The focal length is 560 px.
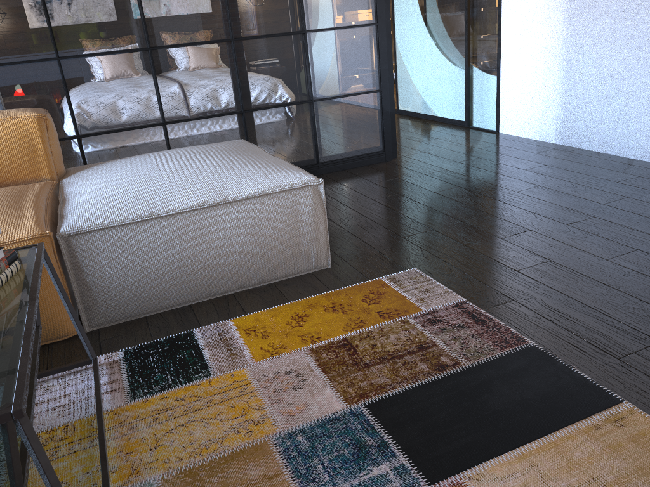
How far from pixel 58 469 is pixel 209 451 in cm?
33

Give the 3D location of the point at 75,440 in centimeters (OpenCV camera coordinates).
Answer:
(-58, 45, 131)

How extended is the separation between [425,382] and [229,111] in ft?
7.08

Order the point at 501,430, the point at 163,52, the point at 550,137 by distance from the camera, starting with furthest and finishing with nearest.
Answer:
the point at 550,137
the point at 163,52
the point at 501,430

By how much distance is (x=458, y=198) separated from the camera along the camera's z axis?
2.73 m

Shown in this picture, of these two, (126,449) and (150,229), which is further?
(150,229)

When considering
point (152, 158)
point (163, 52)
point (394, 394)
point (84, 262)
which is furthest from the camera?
point (163, 52)

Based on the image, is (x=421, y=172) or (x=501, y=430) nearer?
(x=501, y=430)

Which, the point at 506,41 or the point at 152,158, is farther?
the point at 506,41

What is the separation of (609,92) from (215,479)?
2.99 meters

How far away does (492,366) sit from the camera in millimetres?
1422

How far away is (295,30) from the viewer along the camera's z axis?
10.2 ft

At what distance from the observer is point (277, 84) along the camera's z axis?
3.15 m

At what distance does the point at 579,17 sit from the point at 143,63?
7.92ft

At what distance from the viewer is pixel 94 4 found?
2.68 meters

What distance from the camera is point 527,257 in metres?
2.03

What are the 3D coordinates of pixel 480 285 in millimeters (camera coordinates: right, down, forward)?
(516, 126, 1863)

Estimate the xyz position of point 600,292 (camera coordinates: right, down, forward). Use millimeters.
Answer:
(853, 139, 1741)

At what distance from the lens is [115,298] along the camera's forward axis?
1803mm

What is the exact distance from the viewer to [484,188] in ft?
9.32

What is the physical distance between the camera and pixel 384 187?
9.95ft

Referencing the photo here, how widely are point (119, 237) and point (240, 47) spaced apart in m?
1.64

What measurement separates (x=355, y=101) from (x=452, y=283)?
5.87 feet
